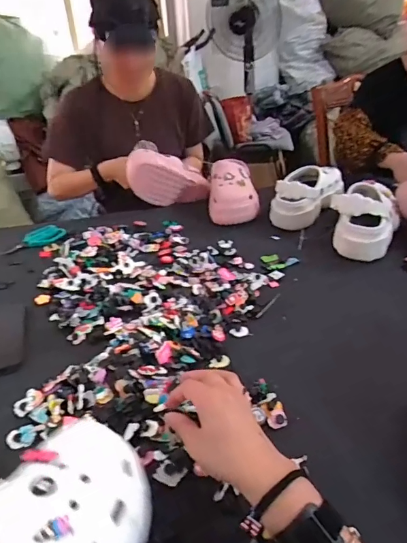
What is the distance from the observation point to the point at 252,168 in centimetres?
244.7

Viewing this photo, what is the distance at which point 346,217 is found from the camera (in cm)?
77.3

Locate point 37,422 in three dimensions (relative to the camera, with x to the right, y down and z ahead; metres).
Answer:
(-0.203, 0.185, 0.501)

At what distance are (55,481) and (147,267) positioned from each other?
1.575ft

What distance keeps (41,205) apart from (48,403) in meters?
2.01

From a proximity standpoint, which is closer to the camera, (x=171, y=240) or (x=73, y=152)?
(x=171, y=240)

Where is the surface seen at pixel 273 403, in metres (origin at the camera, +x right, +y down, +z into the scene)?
(0.086, 0.163, 0.504)

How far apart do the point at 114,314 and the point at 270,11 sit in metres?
2.48

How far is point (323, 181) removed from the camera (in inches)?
35.88

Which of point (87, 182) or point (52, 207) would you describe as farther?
point (52, 207)

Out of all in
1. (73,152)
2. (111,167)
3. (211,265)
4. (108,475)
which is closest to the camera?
(108,475)

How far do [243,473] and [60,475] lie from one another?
150 millimetres

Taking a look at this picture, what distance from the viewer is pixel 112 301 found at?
27.37 inches

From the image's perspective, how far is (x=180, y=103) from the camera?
1.19 metres

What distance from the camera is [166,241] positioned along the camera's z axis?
34.54 inches

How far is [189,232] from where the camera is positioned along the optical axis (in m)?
0.93

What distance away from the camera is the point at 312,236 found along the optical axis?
82.9 cm

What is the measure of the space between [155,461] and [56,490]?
0.499 feet

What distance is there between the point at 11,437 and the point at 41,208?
203.4cm

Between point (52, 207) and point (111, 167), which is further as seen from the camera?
point (52, 207)

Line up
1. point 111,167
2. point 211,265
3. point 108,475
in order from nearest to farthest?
point 108,475, point 211,265, point 111,167

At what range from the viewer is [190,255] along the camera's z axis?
0.82 m

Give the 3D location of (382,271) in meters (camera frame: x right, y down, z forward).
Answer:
(0.338, -0.001, 0.772)
